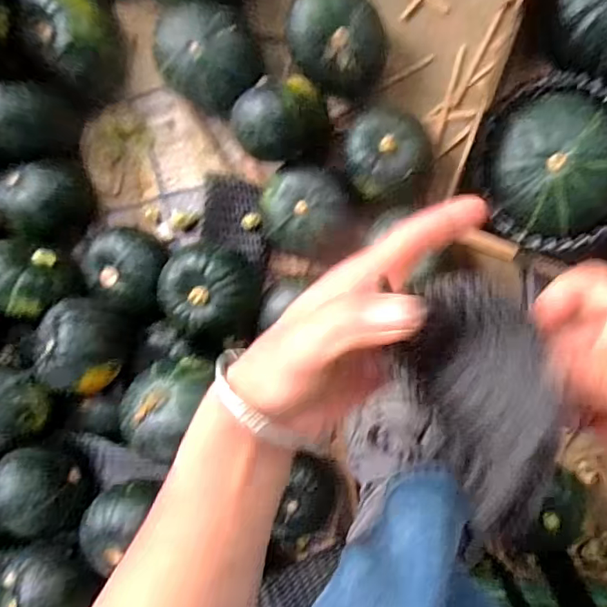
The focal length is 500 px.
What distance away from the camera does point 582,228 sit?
1.061ft

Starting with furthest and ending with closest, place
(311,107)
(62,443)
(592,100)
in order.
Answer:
(62,443), (311,107), (592,100)

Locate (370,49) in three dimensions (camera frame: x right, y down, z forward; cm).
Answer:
(6.8, -22.9, 47.4)

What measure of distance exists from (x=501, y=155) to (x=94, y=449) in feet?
1.538

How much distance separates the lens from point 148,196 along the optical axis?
58.8 cm

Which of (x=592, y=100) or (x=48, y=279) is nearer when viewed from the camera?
(x=592, y=100)

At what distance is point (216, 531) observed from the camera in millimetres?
261

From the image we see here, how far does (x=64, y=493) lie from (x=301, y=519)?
0.223m

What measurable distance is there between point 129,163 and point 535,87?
425 millimetres

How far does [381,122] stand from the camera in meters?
0.459

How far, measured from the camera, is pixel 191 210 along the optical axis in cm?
56.5

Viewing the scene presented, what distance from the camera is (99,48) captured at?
0.557 metres

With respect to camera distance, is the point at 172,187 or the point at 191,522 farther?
the point at 172,187

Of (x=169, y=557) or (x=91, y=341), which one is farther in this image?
(x=91, y=341)

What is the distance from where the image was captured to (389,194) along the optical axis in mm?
483

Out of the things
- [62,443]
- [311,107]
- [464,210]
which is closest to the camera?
[464,210]

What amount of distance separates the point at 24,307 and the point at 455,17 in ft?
1.627

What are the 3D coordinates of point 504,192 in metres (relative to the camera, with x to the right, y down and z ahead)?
(0.141, -0.076, 0.332)

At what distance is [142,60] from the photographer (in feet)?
1.872

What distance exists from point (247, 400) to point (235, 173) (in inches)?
14.38

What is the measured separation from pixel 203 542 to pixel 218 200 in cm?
35.4

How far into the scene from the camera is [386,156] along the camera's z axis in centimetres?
45.5

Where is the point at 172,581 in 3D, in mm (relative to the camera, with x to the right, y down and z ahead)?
(-61, 140, 259)
